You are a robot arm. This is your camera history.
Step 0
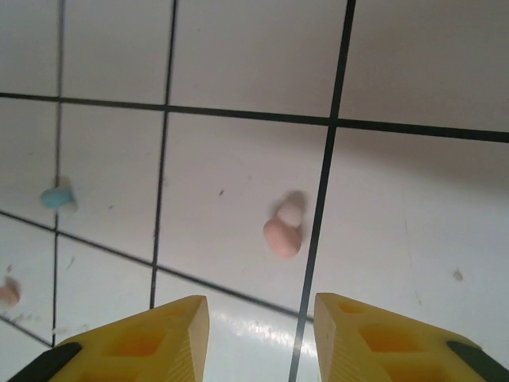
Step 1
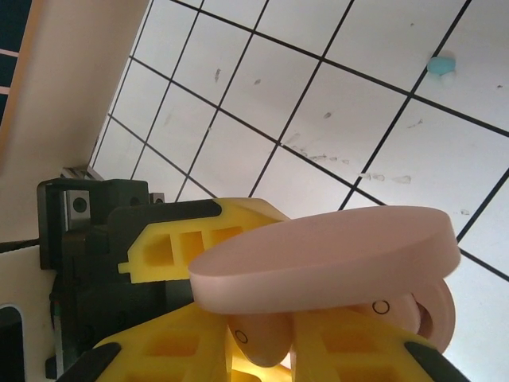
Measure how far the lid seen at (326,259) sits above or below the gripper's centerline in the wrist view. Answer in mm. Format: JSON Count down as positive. {"down_mm": -37}
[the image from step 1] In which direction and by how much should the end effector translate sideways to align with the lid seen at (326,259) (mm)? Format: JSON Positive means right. {"right_mm": 11}
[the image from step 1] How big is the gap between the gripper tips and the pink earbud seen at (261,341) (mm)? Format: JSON {"estimate_mm": 10}
